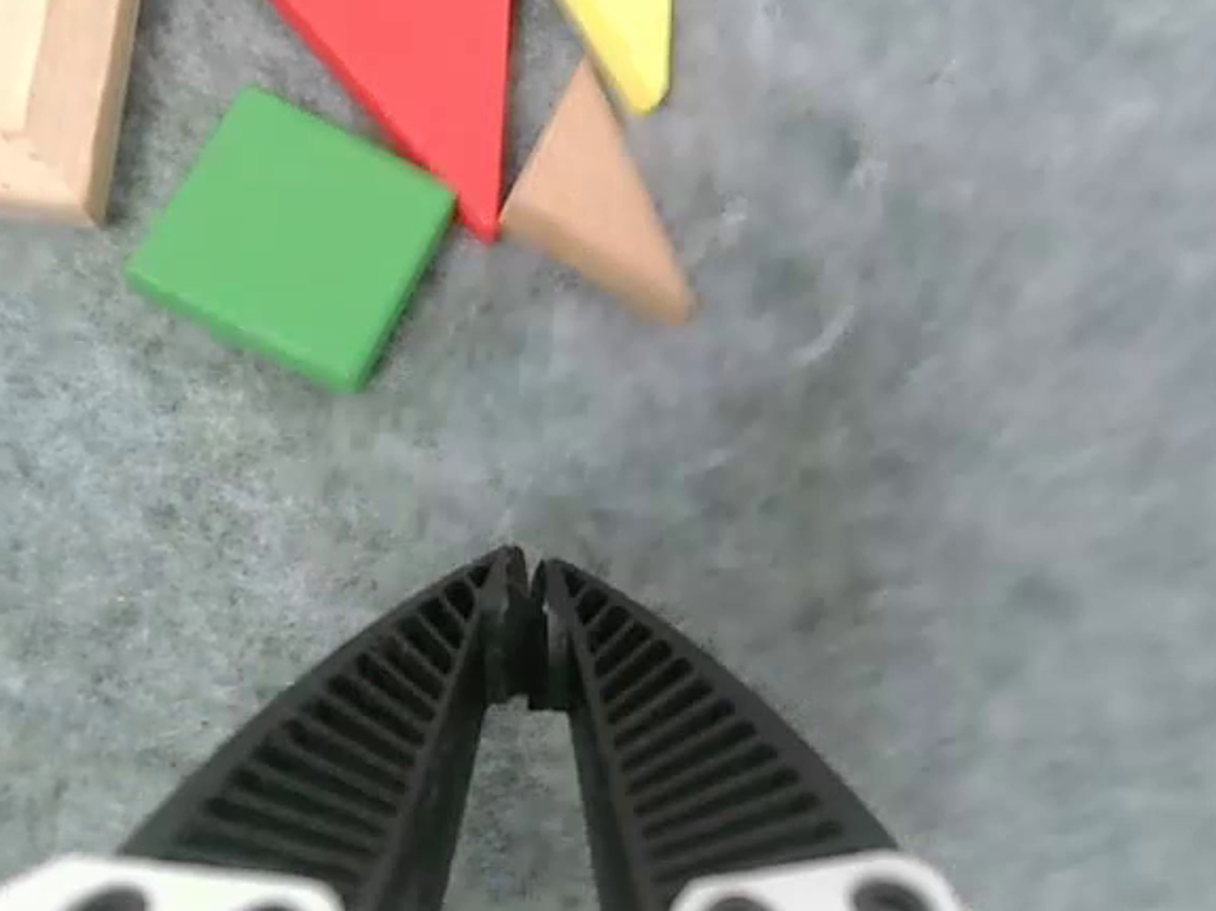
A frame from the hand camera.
Question: Between the claim that the green square near 297,236 is further left than the tan triangle near 579,204 and the claim that the tan triangle near 579,204 is further left than the green square near 297,236, which is mistaken, the second claim or the first claim?
Answer: the second claim

Question: If a crop box centered on the green square near 297,236 were slid until it was centered on the tan triangle near 579,204, would it slide right or left?
Answer: right

